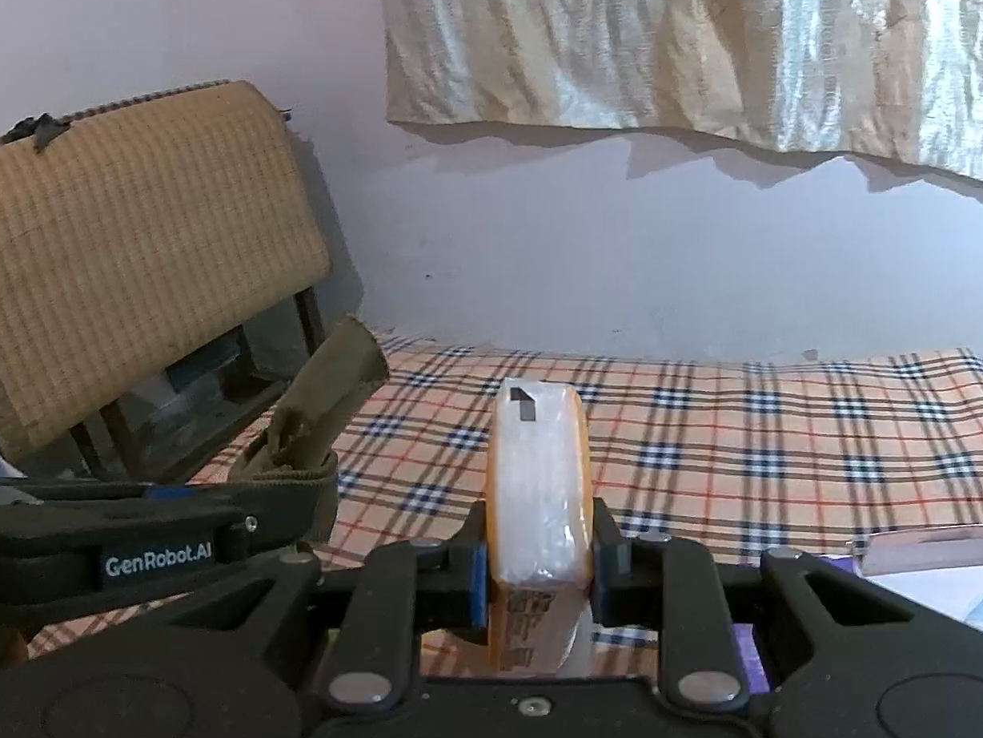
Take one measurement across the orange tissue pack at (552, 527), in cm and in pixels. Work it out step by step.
Physical size ≈ 2.0 cm
Edge pixels: (486, 527), (591, 527)
Size in the image = 591 − 486 = 105 px
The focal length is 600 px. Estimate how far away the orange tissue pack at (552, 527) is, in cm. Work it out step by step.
Distance from the camera = focal length × physical size / size in the image = 600 × 2.0 / 105 = 11.4 cm
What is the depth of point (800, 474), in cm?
49.3
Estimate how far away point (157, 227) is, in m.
0.820
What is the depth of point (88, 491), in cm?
16.6
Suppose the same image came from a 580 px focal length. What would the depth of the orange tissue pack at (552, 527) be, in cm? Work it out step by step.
Distance from the camera = focal length × physical size / size in the image = 580 × 2.0 / 105 = 11.0 cm
